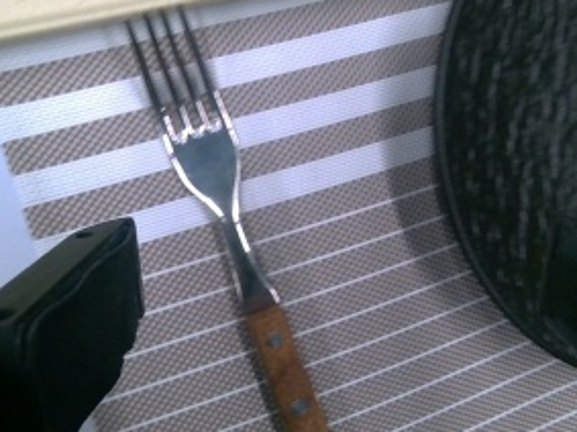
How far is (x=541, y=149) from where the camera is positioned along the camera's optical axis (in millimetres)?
173

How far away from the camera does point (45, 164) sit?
0.493 feet

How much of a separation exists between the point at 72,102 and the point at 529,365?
208mm

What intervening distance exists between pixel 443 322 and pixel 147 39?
15.5 centimetres

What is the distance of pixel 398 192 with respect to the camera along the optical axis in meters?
0.172

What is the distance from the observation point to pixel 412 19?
170mm

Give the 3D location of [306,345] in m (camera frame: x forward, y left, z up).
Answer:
(0.170, -0.007, -0.049)

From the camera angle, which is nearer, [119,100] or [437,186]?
[119,100]

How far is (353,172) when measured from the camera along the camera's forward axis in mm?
168

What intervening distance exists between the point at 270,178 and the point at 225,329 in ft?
0.190

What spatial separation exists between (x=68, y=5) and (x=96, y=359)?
0.126 metres

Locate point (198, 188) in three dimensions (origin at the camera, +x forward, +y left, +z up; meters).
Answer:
(0.159, 0.032, 0.010)

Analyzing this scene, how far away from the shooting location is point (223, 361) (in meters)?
0.165

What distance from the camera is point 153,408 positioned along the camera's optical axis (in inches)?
6.40

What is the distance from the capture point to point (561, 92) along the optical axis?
0.174 meters

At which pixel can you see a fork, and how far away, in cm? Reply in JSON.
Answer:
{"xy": [227, 214], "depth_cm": 16.0}
